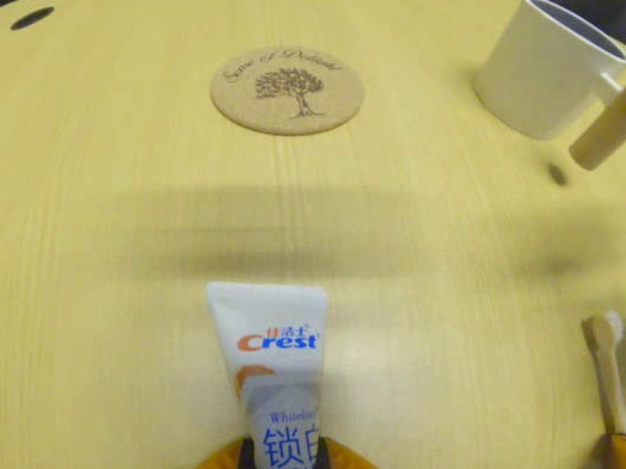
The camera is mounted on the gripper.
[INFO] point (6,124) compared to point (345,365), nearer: Point (345,365).
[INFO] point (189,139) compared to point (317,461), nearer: Point (317,461).
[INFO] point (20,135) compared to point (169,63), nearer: Point (20,135).
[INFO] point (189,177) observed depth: 17.2cm.
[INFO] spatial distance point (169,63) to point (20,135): 11.0cm.
